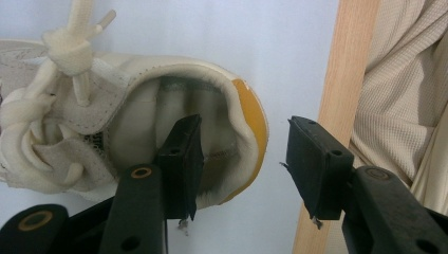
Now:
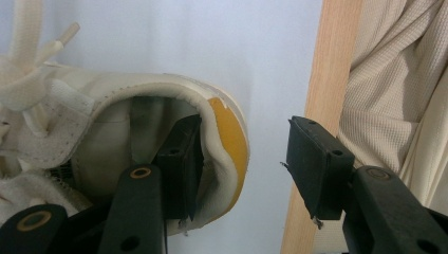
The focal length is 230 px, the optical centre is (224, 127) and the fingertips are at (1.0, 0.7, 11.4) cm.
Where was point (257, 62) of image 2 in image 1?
[274, 57]
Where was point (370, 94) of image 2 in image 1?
[386, 97]
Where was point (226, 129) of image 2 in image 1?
[249, 107]
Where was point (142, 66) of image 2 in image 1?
[166, 55]
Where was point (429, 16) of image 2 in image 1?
[447, 19]
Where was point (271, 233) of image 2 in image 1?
[283, 227]
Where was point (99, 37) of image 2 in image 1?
[131, 26]
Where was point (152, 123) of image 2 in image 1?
[176, 106]
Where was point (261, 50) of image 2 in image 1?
[278, 45]
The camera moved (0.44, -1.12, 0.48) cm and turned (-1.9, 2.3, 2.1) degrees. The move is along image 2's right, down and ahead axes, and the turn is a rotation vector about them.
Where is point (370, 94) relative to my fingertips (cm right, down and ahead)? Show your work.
In image 1: (386, 97)
Lens distortion: small
With the camera's turn undone = (386, 97) rotated by (1.9, -2.3, -2.1) degrees = (372, 84)
Parallax in y = 84 − 94 = -10 px
Pixels from centre = 84 − 127 = -43 px
Depth = (focal length × move down − pixels from centre × move ahead) / parallax = (230 × (-1.12) − (-43) × 0.48) / (-10) = (-257.6 − (-20.64)) / (-10) = -236.96 / (-10) = 23.7 cm
Right of the camera ≈ 15.2 cm
Down from the camera ≈ -3.4 cm
Offset = (right, down, depth) − fingertips = (15.2, -3.4, 23.7) − (1.0, 0.7, 11.4) = (14.2, -4.1, 12.3) cm
Between the fingers? no
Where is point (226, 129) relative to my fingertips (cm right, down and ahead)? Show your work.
In image 1: (249, 107)
Lens distortion: small
With the camera's turn undone = (249, 107) rotated by (1.9, -2.3, -2.1) degrees = (239, 99)
Parallax in y = 99 − 129 = -30 px
Pixels from centre = 99 − 127 = -28 px
Depth = (focal length × move down − pixels from centre × move ahead) / parallax = (230 × (-1.12) − (-28) × 0.48) / (-30) = (-257.6 − (-13.44)) / (-30) = -244.16 / (-30) = 8.1 cm
Right of the camera = (x − centre x) × depth / focal length = (226 − 224) × 8.1 / 230 = 0.1 cm
Down from the camera = (y − centre y) × depth / focal length = (129 − 127) × 8.1 / 230 = 0.1 cm
Offset = (right, down, depth) − fingertips = (0.1, 0.1, 8.1) − (1.0, 0.7, 11.4) = (-0.9, -0.6, -3.3) cm
Between the fingers? maybe
